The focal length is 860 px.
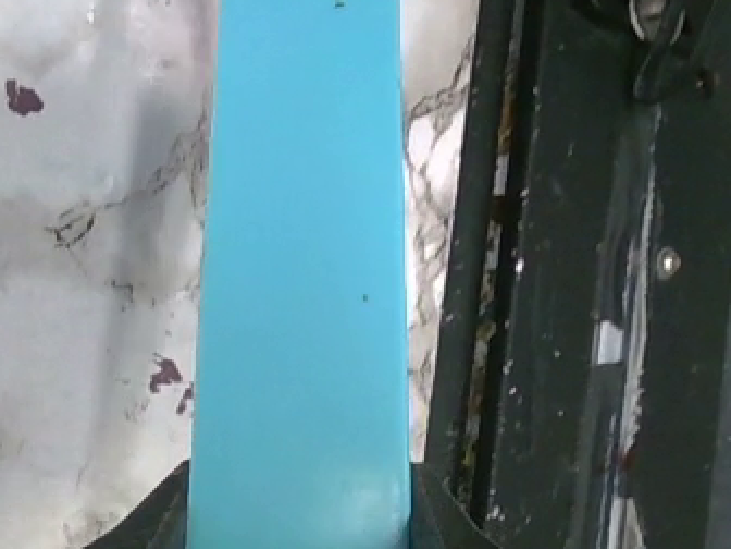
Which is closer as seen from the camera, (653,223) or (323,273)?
(323,273)

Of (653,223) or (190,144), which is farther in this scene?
(653,223)

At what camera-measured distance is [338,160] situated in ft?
0.449

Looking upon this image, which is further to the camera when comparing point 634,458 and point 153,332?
point 634,458

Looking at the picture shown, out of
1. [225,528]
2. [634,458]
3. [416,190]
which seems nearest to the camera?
[225,528]

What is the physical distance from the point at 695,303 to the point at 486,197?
11.6 centimetres

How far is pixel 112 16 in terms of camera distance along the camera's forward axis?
23.1 centimetres

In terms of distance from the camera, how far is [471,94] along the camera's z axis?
301 mm

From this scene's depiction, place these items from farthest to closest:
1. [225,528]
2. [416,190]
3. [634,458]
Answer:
[634,458] → [416,190] → [225,528]

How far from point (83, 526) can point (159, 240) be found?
0.260 feet

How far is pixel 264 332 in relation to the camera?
0.404ft

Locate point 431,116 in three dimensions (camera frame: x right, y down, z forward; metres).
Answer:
(0.022, -0.051, 0.289)

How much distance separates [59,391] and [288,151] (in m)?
0.116

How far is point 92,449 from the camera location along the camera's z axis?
22.1 centimetres

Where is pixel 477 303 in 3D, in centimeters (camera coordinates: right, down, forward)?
(3.9, 1.1, 30.2)

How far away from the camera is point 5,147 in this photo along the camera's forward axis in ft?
0.702

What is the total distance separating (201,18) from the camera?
245 millimetres

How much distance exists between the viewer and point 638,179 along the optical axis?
1.126 ft

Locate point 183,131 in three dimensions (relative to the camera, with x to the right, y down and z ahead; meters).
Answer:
(-0.050, -0.039, 0.240)

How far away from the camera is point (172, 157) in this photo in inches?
9.38

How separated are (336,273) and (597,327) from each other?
0.732 ft

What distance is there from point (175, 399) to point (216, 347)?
12.0 centimetres
